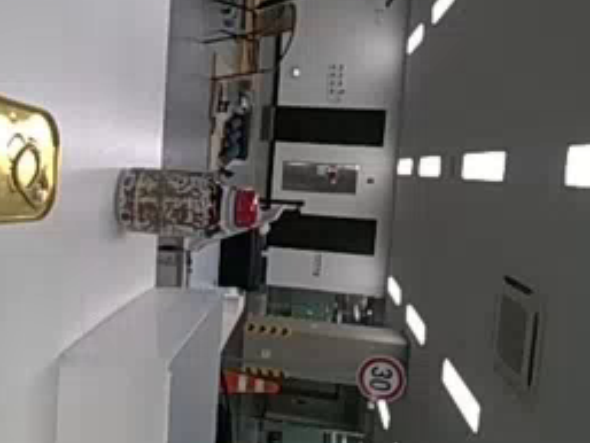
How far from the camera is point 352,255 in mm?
9968

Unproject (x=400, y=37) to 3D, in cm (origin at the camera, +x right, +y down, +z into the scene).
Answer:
(192.4, -343.4, 949.3)

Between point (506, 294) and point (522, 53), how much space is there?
2184 mm

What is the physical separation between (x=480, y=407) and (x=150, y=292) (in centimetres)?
522.3

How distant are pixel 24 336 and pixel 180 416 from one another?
14.84 inches

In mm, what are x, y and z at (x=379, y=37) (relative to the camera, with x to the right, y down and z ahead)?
(1553, -3457, 9505)

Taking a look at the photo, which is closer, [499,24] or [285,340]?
[499,24]

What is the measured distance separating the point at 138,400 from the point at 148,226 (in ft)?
0.55

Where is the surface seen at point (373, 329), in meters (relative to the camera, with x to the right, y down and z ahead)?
(1.307, 1.875, 9.046)

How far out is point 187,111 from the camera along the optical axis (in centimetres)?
387.6

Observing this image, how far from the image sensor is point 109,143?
442mm

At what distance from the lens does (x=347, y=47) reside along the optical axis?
957.1 centimetres

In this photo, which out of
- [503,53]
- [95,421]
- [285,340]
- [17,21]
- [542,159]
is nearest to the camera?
[17,21]

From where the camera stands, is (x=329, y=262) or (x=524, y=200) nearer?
(x=524, y=200)

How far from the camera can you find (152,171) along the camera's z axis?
0.47 meters

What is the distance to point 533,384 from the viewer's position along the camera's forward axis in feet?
13.38

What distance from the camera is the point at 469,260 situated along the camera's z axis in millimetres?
5796

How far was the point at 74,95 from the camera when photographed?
364 mm

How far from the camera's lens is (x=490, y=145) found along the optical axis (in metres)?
5.43

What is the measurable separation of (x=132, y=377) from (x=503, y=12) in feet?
19.23

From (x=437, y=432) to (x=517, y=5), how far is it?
4.84m

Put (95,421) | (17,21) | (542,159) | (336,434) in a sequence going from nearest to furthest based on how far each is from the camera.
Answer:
(17,21)
(95,421)
(542,159)
(336,434)
